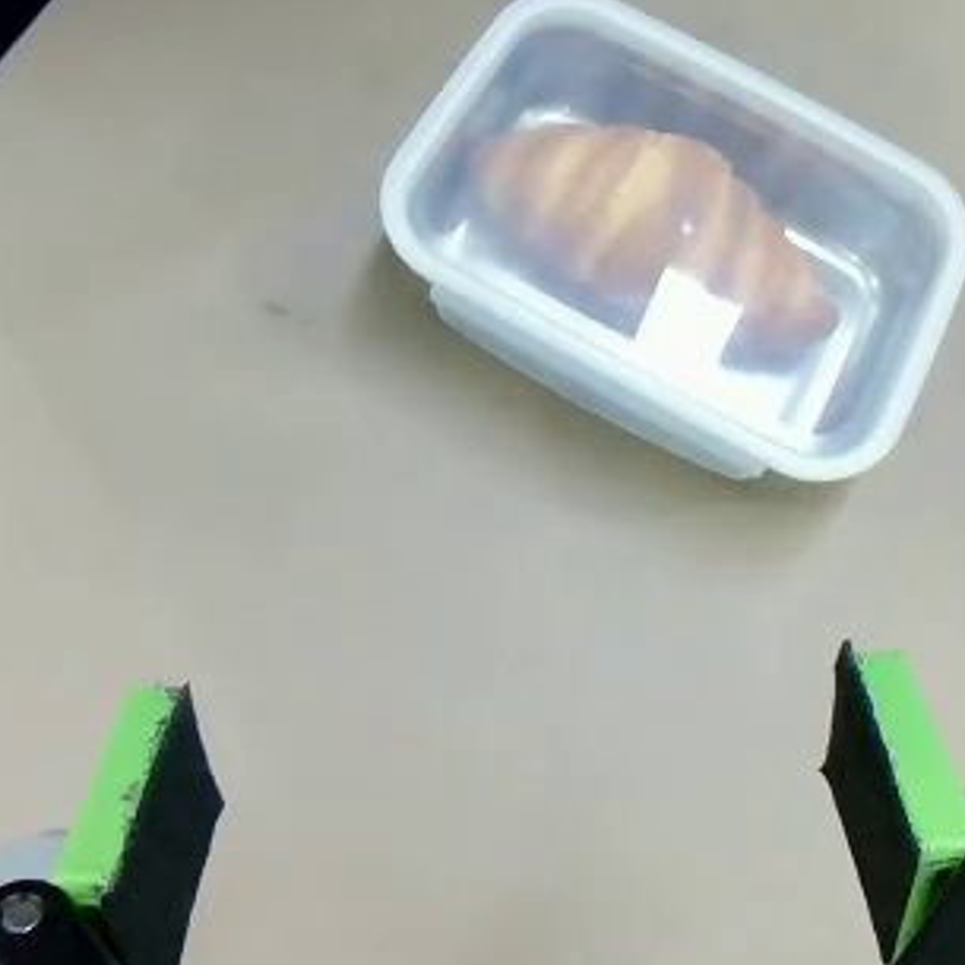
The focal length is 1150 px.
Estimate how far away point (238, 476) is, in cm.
40.0
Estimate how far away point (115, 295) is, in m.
0.421
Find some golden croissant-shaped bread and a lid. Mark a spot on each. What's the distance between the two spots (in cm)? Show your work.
Golden croissant-shaped bread: at (609, 210), depth ≈ 40.6 cm
Lid: at (688, 248), depth ≈ 40.3 cm
Offset across the image ≈ 3.1 cm
Depth offset = 40.6 - 40.3 = 0.3 cm
Straight-line distance = sqrt(offset across the image^2 + depth offset^2) = sqrt(3.1^2 + 0.3^2) = 3.1 cm
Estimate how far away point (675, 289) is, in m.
0.407
